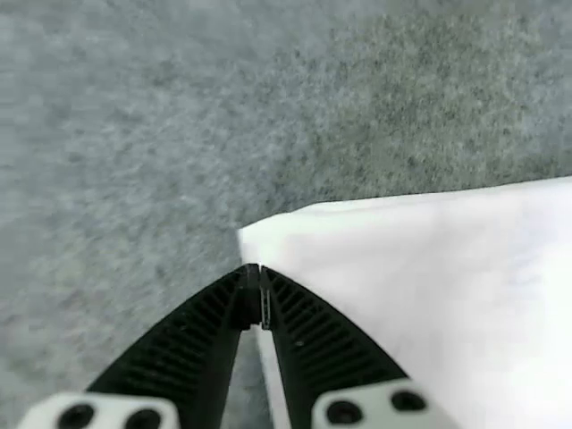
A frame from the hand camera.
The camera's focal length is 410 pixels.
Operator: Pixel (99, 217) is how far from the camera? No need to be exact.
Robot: about 134 millimetres
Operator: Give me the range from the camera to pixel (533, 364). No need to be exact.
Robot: about 155 millimetres
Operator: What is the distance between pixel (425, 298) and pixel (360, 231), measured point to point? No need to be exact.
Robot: about 34 millimetres
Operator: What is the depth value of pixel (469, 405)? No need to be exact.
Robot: about 149 millimetres
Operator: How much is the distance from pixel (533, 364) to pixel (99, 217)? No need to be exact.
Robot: about 167 millimetres
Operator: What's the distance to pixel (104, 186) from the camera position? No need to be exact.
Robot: about 133 millimetres
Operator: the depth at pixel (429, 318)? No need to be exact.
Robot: about 143 millimetres
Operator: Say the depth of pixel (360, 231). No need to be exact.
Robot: about 137 millimetres
